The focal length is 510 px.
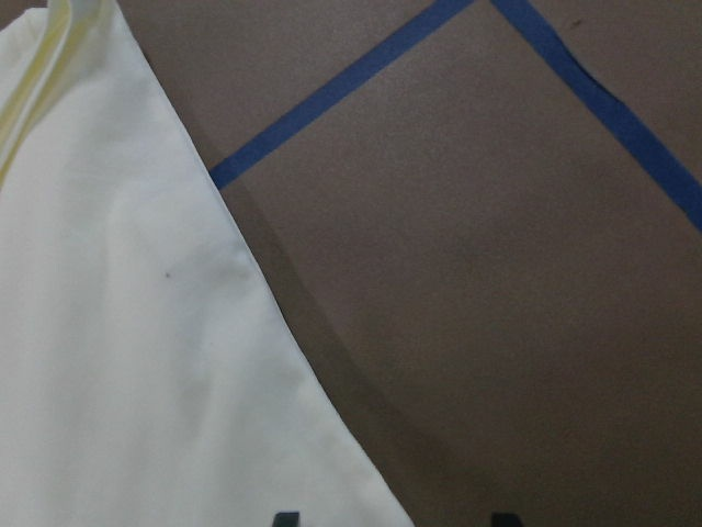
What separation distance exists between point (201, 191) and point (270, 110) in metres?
0.044

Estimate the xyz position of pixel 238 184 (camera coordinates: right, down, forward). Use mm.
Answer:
(-47, -32, 208)

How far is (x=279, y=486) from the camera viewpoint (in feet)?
0.578

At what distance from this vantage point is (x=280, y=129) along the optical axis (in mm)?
208

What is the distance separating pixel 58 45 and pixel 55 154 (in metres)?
0.051

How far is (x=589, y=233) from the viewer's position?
170mm

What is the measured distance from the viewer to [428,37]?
0.199 m

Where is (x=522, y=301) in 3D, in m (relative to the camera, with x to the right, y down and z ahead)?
(0.058, 0.013, 0.172)

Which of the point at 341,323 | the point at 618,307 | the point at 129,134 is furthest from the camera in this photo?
the point at 129,134

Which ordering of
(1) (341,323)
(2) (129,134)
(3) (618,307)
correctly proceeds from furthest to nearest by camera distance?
(2) (129,134)
(1) (341,323)
(3) (618,307)

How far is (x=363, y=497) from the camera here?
16.8 centimetres

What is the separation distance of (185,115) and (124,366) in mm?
108

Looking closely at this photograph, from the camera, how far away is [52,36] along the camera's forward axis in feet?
0.757

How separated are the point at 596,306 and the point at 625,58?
0.292ft

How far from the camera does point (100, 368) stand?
0.659 feet

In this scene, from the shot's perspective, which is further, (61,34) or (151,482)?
(61,34)

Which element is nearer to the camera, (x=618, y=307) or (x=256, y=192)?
(x=618, y=307)

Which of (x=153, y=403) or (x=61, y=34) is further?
(x=61, y=34)

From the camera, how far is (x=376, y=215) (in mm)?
191

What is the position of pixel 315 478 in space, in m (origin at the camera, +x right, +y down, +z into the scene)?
(-0.013, 0.074, 0.174)

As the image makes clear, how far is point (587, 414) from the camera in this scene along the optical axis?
160 mm

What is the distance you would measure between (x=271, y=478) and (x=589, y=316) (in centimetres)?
12.1

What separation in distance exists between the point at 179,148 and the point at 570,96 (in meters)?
0.155
